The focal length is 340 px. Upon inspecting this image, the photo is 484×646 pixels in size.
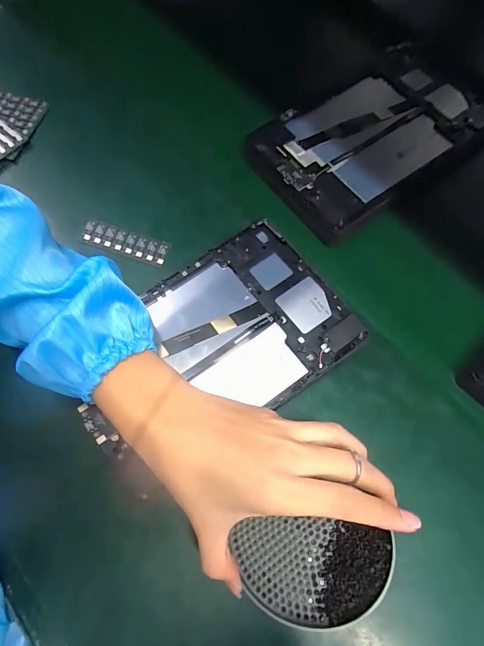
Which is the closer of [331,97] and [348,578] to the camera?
[348,578]

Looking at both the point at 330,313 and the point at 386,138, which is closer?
the point at 330,313

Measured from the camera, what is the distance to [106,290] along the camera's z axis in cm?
22.5

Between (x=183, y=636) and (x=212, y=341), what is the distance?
23.6 cm

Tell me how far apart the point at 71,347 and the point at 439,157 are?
412mm

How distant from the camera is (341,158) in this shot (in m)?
0.391

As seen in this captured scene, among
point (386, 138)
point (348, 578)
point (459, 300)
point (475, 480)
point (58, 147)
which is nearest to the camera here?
point (348, 578)

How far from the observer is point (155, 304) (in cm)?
31.0

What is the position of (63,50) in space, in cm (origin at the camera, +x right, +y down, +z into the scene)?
(-30.4, -44.9, 59.5)

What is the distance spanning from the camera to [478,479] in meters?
0.302

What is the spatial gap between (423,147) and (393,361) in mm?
234

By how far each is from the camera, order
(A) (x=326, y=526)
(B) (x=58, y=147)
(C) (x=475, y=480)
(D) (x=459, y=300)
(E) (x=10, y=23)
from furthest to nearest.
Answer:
1. (B) (x=58, y=147)
2. (E) (x=10, y=23)
3. (D) (x=459, y=300)
4. (C) (x=475, y=480)
5. (A) (x=326, y=526)

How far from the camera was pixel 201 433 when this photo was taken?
0.209 m

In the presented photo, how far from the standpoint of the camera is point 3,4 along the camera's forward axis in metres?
0.533

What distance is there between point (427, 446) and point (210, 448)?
21.4cm

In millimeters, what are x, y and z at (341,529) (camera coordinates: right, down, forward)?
(71, 151, 239)

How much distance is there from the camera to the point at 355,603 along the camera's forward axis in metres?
0.210

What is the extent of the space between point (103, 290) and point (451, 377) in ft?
1.042

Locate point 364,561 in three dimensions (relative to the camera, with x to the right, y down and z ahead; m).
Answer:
(0.081, 0.162, 0.222)

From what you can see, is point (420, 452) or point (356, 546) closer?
point (356, 546)

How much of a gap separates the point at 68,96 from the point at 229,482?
722mm

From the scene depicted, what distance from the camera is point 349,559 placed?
22.6 centimetres

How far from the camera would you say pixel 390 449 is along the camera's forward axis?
30.7 centimetres
